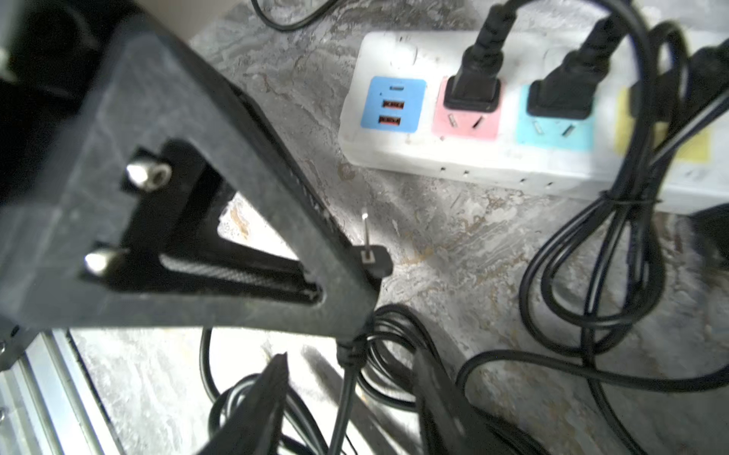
Gripper direction (vertical, image) to get closer to the black plug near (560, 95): up.
Compared with the power strip, the jaws are further to the left in the image.
best vertical move in the frame to get away from the power strip: down
